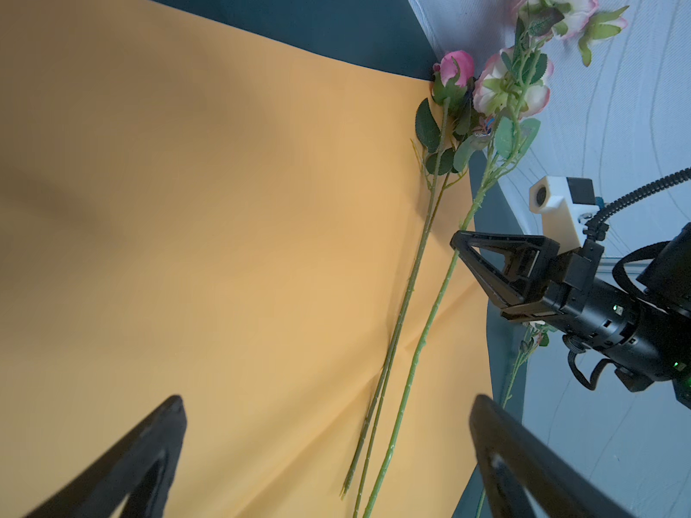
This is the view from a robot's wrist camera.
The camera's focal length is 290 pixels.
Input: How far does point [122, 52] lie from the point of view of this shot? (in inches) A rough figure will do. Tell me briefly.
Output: Close to 6 inches.
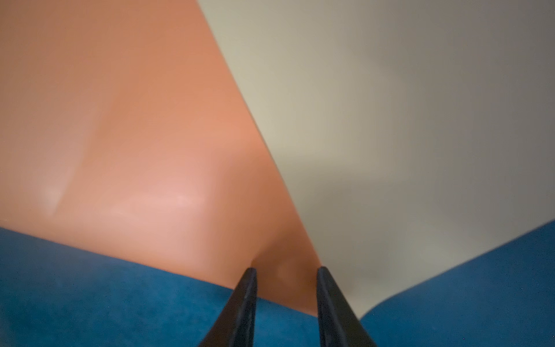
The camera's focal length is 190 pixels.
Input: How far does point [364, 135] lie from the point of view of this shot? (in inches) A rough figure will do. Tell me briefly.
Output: Close to 3 inches.
